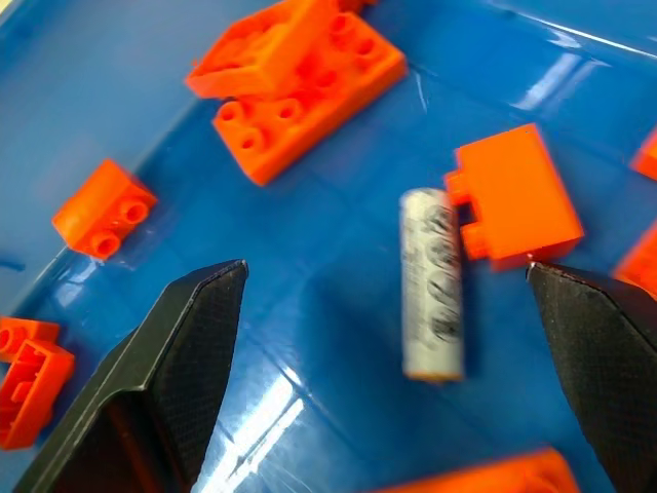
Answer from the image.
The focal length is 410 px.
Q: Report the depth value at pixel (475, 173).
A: 4.2 inches
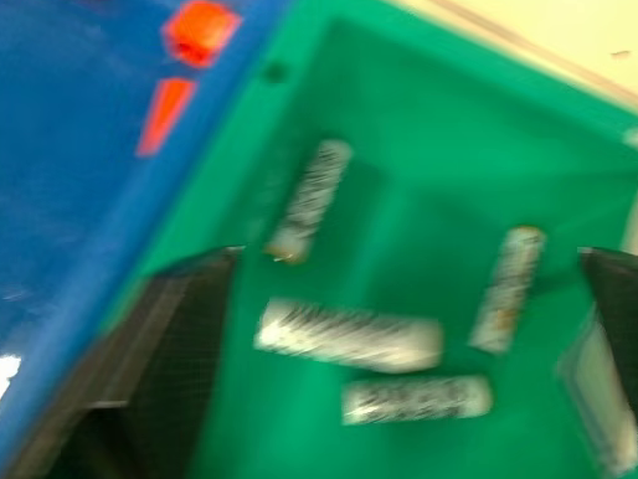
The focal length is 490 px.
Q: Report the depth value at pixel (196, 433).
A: 2.9 inches
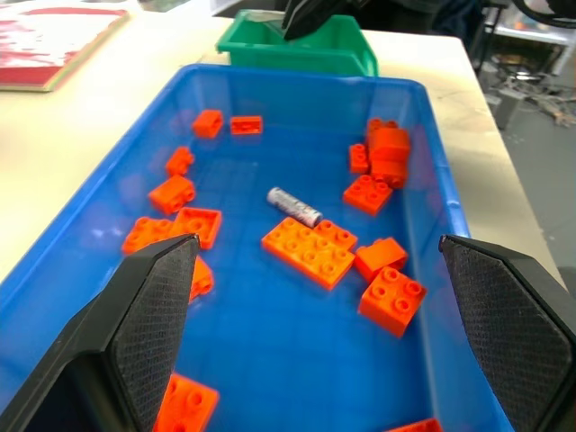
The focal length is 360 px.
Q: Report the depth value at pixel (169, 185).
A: 10.9 inches
